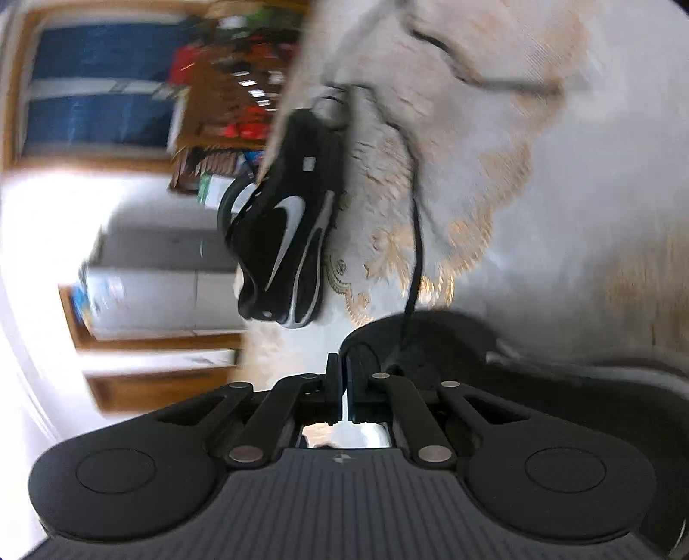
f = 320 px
Tell me how far into the scene the spot at pixel [317, 9] sits, measured from the camera.
Answer: 46.2 centimetres
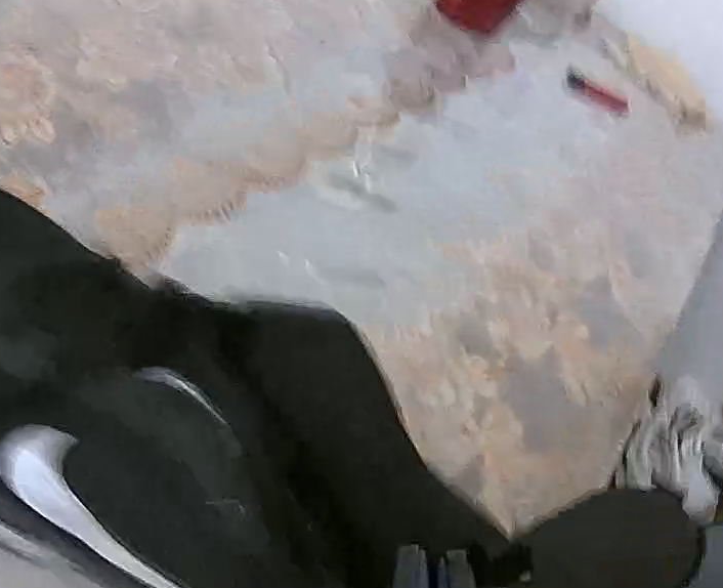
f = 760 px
Tell me how far into the scene the spot at pixel [612, 218] sits, measured from the camera.
Answer: 63.5 centimetres
